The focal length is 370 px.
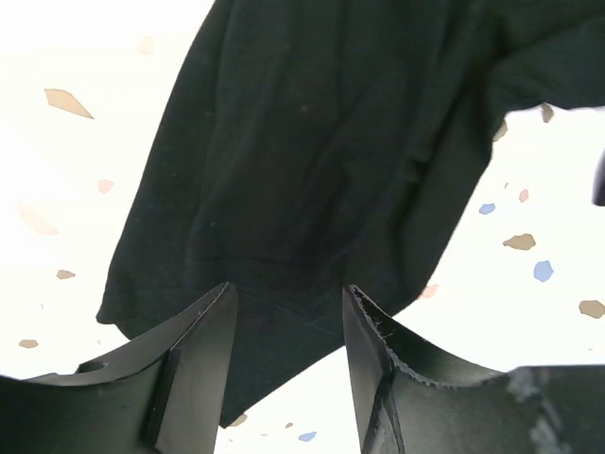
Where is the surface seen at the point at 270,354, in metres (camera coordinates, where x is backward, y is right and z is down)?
(-0.245, -0.025, 0.083)

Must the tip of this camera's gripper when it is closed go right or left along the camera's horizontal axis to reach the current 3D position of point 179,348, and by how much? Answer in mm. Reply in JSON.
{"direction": "left", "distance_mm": 21}

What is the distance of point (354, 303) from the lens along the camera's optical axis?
0.386 ft

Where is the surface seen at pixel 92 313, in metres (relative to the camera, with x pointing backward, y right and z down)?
(-0.238, -0.141, 0.054)

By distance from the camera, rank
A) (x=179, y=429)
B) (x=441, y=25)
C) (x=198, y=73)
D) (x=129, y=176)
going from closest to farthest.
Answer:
1. (x=179, y=429)
2. (x=441, y=25)
3. (x=198, y=73)
4. (x=129, y=176)

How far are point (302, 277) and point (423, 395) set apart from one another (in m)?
0.173

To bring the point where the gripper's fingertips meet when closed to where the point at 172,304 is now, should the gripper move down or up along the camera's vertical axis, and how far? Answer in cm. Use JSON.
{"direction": "down", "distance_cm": 2.2}

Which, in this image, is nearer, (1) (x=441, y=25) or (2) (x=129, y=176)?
(1) (x=441, y=25)

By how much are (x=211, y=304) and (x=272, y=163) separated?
9.6cm

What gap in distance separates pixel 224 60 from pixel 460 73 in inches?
4.32

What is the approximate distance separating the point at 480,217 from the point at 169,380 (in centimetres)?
18.8

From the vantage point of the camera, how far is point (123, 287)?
0.221 meters

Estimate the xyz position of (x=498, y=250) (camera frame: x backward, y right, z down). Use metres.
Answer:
(-0.216, 0.112, 0.012)

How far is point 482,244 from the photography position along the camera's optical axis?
0.215 metres

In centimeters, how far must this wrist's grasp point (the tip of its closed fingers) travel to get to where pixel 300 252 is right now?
6.6

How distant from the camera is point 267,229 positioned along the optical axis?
20.7 cm

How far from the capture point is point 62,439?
0.155 ft

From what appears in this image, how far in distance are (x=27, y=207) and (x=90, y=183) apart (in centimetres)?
4.2

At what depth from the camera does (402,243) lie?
0.203 metres

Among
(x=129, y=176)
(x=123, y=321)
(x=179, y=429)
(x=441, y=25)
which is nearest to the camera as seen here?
(x=179, y=429)

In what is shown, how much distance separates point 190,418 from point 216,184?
129 millimetres

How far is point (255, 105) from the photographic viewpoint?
18.0 cm

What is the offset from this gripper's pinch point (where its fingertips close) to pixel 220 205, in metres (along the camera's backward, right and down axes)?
(-0.051, -0.039, -0.037)

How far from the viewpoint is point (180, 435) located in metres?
0.081

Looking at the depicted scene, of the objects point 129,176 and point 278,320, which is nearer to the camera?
point 129,176

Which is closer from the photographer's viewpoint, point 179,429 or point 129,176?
point 179,429

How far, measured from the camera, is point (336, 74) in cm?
17.4
